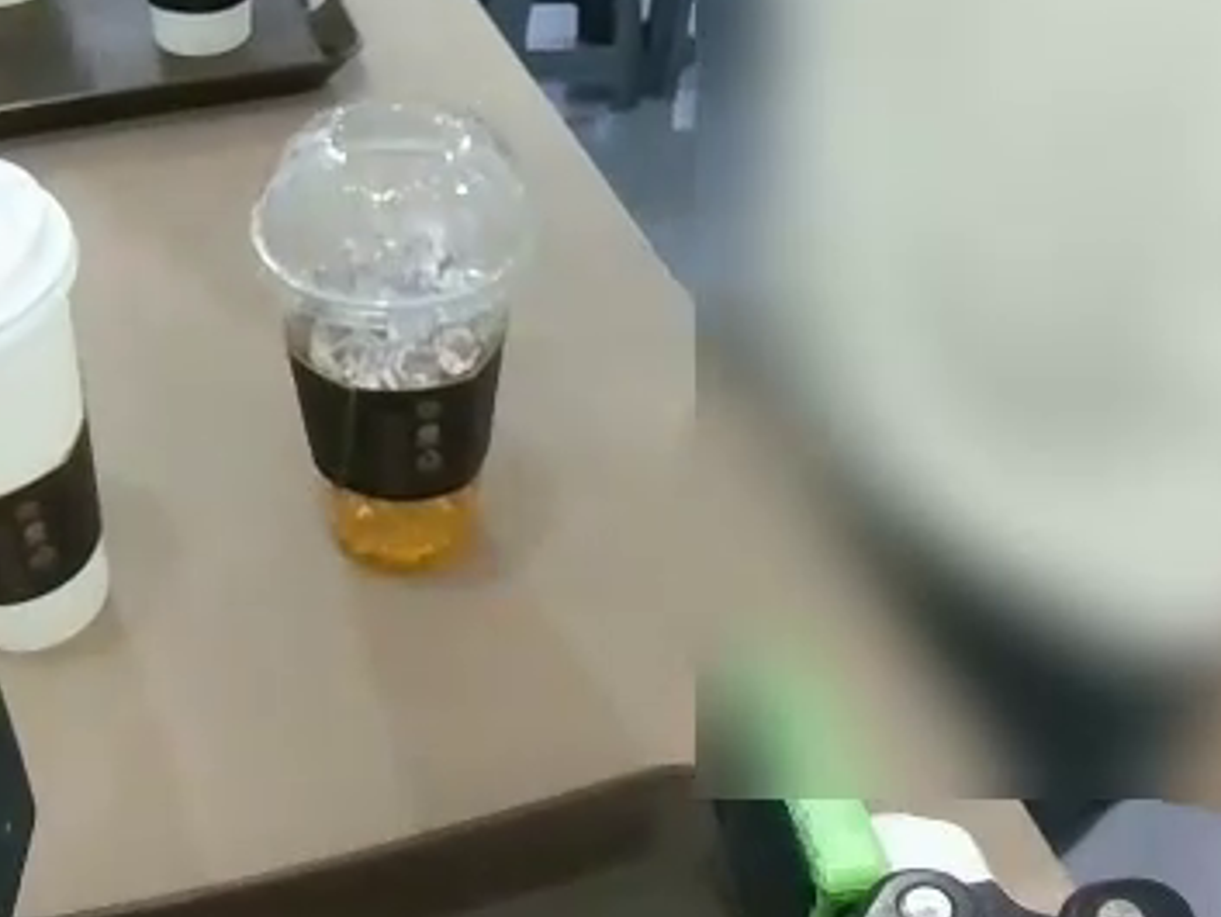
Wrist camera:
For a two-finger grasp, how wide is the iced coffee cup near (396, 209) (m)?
0.071 metres
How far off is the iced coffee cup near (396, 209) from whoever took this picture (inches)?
Maybe 14.6 inches.
